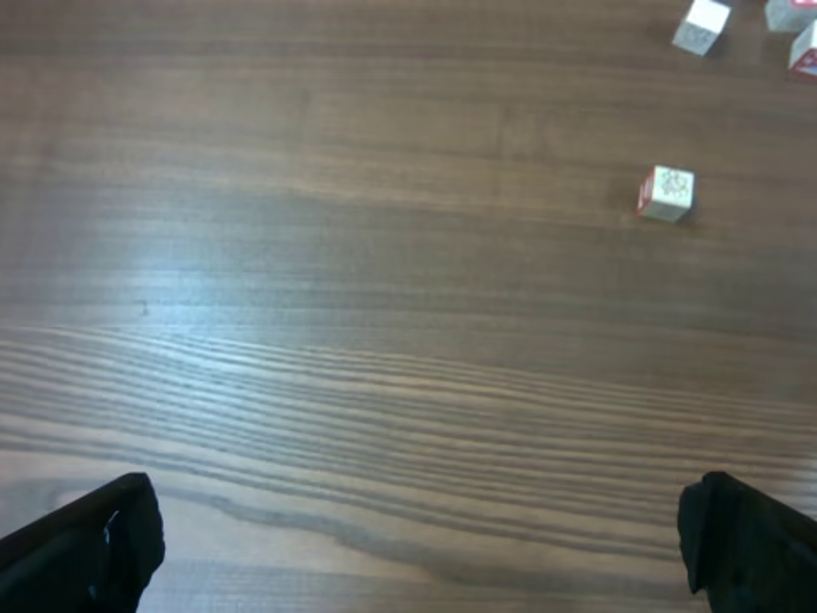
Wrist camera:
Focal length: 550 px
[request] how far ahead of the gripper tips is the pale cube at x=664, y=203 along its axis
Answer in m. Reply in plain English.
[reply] In the pointing direction, the distance still to close between the jaws and the pale cube at x=664, y=203 is 0.33 m.
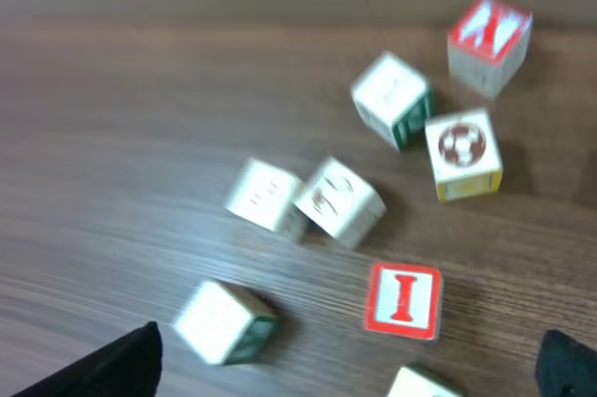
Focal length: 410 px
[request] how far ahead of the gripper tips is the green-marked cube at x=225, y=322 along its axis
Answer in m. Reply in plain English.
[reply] In the pointing direction, the distance still to close between the jaws and the green-marked cube at x=225, y=322 is 0.08 m.
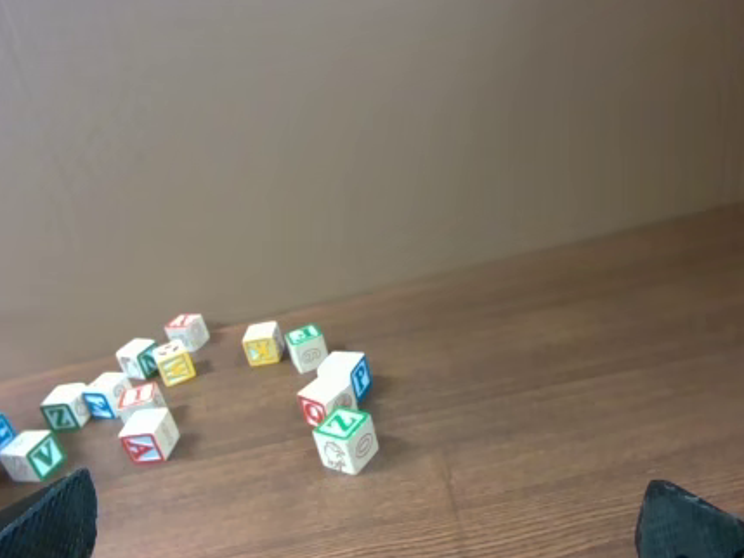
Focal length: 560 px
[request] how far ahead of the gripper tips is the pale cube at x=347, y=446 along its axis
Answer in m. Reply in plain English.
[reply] In the pointing direction, the distance still to close between the jaws and the pale cube at x=347, y=446 is 0.23 m.
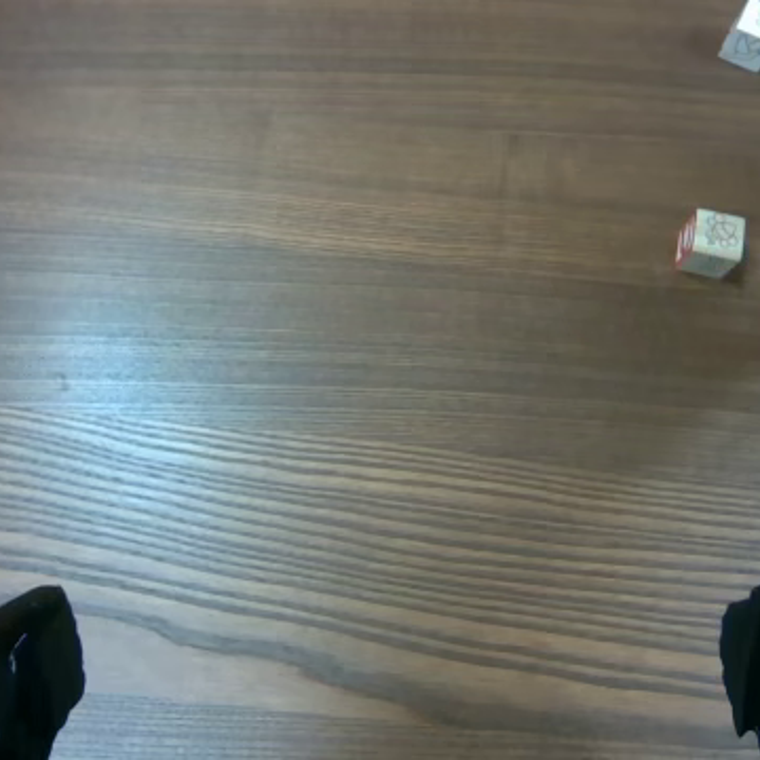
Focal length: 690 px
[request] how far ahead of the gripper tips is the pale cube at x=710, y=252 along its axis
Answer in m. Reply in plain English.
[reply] In the pointing direction, the distance still to close between the jaws and the pale cube at x=710, y=252 is 0.33 m.
